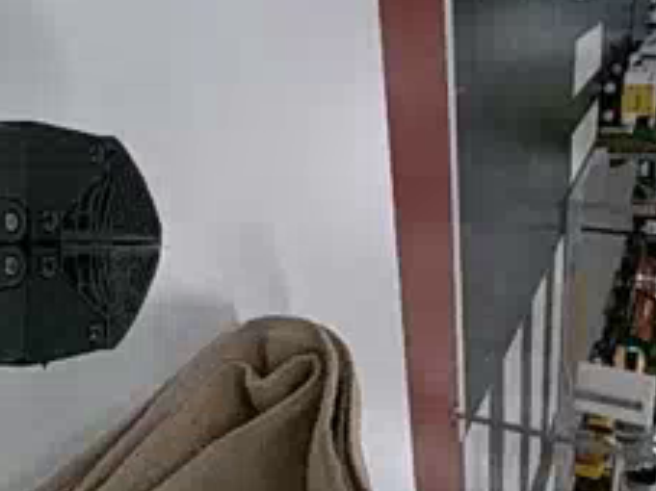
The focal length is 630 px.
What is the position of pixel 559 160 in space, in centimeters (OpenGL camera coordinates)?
(226.4, 83.5, -598.1)

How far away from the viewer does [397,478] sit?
0.638 m

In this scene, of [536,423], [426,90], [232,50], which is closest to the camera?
[232,50]

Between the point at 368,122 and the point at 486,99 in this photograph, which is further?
the point at 486,99

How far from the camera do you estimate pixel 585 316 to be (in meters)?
8.183

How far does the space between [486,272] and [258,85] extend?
378.9 cm

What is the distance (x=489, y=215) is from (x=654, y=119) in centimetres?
567.5

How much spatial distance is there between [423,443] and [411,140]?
1.571 m

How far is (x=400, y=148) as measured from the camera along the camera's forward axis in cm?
256.1

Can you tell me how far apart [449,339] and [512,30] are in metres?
2.070

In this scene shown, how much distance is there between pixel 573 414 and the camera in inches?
302.34

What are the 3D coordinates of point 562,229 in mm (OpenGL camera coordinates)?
(2472, 168, -6452)

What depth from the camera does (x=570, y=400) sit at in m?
7.452

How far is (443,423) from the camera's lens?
3467mm

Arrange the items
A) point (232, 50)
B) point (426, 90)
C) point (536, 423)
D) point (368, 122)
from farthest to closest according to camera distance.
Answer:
point (536, 423) → point (426, 90) → point (368, 122) → point (232, 50)

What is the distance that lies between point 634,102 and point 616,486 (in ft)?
17.346

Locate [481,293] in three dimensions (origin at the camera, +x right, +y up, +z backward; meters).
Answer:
(0.970, -0.301, -3.902)

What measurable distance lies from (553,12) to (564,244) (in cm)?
252.3

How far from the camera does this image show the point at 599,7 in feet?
23.440

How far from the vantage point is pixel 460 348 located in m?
3.627

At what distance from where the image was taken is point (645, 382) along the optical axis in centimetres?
713.2

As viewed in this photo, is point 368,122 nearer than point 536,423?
Yes

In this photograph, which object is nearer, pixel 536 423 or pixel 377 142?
pixel 377 142
